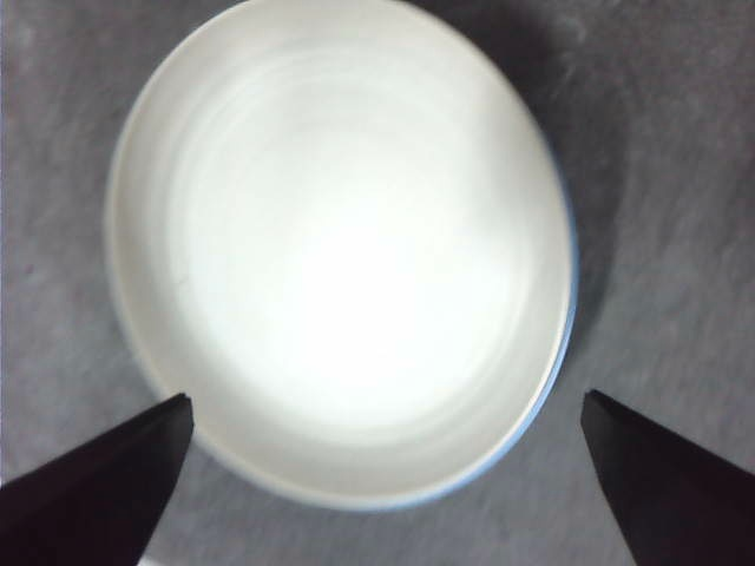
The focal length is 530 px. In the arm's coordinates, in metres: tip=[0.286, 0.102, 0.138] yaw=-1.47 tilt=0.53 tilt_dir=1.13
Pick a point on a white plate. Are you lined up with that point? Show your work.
White plate: pixel (339, 229)
Going straight down, the gripper lands at: (501, 331)
Error right in the image ≈ -0.075 m
Error up in the image ≈ 0.040 m
Image right, in the arm's axes = (cos(yaw), sin(yaw)) = (cos(-1.47), sin(-1.47)) = (0.101, -0.995)
Image up, in the arm's axes = (-sin(yaw), cos(yaw)) = (0.995, 0.101)
Move = error right * image right + error up * image up = -0.075 * (0.101, -0.995) + 0.040 * (0.995, 0.101) = (0.032, 0.079) m
Target = tip + move = (0.286, 0.102) + (0.032, 0.079) = (0.318, 0.181) m
Length of the move = sqrt(0.032^2 + 0.079^2) = 0.085 m
Lined up (within 0.02 m)? 0.085 >= 0.02, so no
